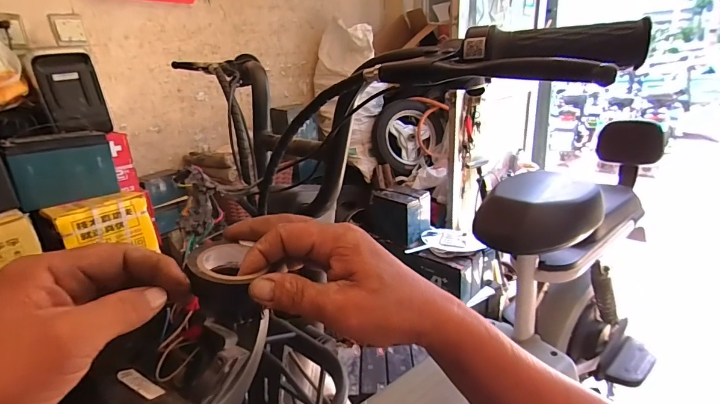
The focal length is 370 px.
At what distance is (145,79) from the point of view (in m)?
1.333

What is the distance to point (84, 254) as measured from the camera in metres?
0.222

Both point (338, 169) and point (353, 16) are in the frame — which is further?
point (353, 16)

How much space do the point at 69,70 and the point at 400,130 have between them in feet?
4.217

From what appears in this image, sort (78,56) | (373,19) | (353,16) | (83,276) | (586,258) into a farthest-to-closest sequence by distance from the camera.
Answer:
(373,19) > (353,16) > (78,56) > (586,258) > (83,276)

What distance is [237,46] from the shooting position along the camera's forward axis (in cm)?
159.4

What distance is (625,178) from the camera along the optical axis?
1.098 meters

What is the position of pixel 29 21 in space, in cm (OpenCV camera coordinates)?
(-100.6, -54.8, 112.8)

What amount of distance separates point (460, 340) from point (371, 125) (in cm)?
170.0

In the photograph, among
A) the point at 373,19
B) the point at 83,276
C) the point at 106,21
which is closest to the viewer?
the point at 83,276

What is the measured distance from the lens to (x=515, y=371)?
263mm

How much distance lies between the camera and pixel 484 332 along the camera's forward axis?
26.3 cm

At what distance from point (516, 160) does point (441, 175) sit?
0.463 meters

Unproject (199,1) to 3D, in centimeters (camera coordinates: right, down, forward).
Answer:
(-62.8, -78.6, 145.3)

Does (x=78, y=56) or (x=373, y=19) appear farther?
(x=373, y=19)

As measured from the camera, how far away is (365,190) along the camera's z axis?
1.830 meters

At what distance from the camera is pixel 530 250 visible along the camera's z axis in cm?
75.1

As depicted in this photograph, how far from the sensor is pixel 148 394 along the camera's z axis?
240 mm

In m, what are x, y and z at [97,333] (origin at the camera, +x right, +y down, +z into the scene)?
(-0.140, 0.070, 0.197)

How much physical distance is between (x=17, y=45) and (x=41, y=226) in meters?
0.587

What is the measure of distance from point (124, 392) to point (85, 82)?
3.830 ft

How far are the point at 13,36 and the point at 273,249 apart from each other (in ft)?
4.327

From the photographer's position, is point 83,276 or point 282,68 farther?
point 282,68
